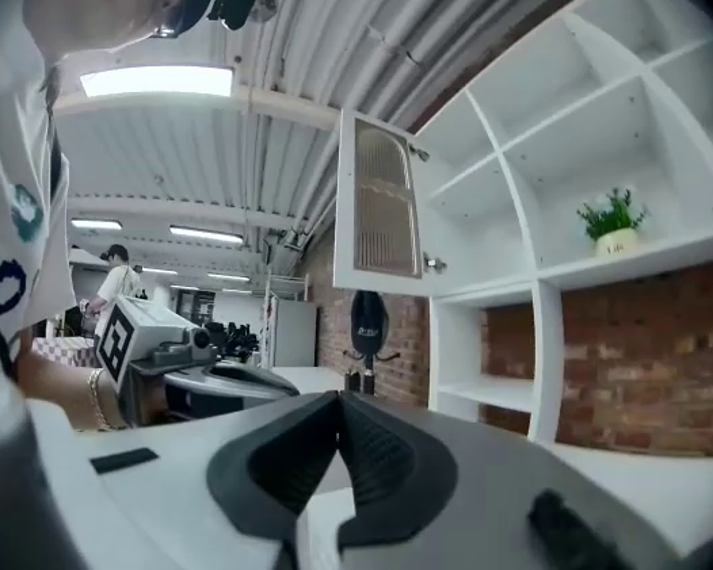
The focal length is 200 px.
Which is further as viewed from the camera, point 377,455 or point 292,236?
point 292,236

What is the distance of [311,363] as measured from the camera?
7.985 feet

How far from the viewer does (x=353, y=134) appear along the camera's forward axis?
0.585 meters

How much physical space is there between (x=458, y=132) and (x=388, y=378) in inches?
51.73

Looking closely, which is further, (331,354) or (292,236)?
(292,236)

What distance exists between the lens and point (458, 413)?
0.545 meters

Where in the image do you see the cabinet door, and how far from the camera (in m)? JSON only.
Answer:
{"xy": [380, 203], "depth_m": 0.562}

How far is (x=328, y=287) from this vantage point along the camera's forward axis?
8.166ft

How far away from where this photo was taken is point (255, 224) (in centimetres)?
304.5

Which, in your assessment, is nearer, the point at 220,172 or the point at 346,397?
the point at 346,397

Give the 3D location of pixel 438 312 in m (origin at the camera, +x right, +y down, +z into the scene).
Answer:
(0.233, 0.076, 0.562)

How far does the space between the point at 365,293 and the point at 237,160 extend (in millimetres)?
2326

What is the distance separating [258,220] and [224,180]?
0.891 metres

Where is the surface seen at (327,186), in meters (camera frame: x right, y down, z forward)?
(-0.283, -1.007, 1.948)

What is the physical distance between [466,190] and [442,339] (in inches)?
17.71

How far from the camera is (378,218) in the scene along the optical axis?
1.798 feet

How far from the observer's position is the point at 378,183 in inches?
22.77

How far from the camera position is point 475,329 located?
0.637 meters
